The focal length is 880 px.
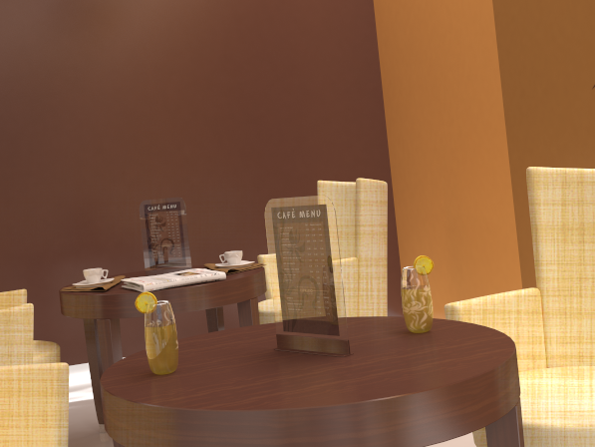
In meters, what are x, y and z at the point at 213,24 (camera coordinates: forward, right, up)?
(5.26, -0.50, 1.20)

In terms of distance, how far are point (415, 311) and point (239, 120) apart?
136 inches

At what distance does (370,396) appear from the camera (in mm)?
1527

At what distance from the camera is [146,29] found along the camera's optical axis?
5.13 m

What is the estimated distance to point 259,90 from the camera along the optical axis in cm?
535

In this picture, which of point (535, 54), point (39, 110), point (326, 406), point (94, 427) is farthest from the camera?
point (39, 110)

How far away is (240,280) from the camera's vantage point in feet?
11.4

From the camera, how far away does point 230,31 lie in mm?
5289

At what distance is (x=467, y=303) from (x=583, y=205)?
0.44 metres

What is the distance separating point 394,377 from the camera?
64.8 inches

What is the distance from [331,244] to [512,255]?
2.51 meters

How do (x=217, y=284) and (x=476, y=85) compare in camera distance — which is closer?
(x=217, y=284)

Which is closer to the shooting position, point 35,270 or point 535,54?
point 535,54

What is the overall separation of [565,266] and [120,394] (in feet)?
4.59

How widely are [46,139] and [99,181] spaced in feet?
1.27

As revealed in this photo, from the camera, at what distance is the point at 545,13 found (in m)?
3.67

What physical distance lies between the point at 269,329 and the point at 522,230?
214cm

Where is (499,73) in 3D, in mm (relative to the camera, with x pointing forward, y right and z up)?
(4102, 927, 691)

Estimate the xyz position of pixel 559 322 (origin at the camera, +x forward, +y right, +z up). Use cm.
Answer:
(254, 73, -27)

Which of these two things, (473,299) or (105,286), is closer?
(473,299)

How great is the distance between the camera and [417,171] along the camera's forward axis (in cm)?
518

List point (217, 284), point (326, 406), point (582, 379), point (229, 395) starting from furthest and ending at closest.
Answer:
1. point (217, 284)
2. point (582, 379)
3. point (229, 395)
4. point (326, 406)

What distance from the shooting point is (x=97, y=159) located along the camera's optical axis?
506 cm
